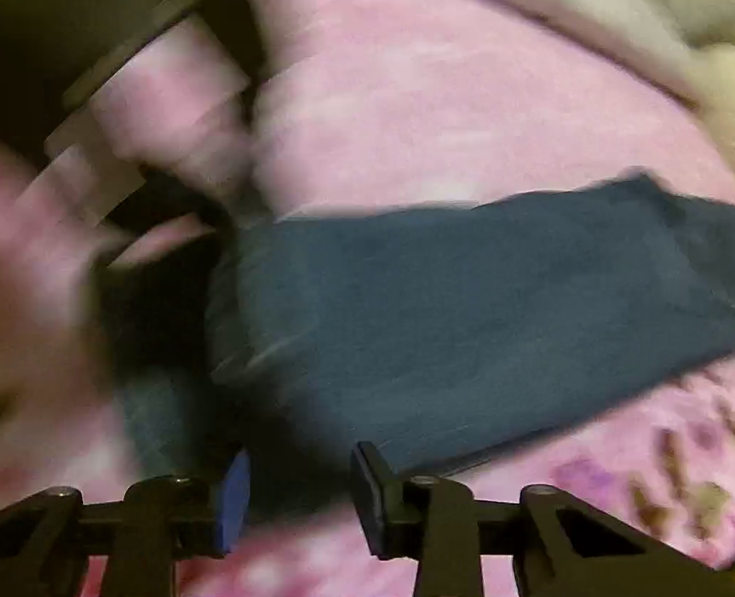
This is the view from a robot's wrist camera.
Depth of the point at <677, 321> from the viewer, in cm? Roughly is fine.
48
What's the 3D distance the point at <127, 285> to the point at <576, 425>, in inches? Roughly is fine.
12
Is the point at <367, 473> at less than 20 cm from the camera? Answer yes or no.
yes
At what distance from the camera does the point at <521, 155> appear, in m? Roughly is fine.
0.54
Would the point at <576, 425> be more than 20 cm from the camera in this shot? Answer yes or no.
yes
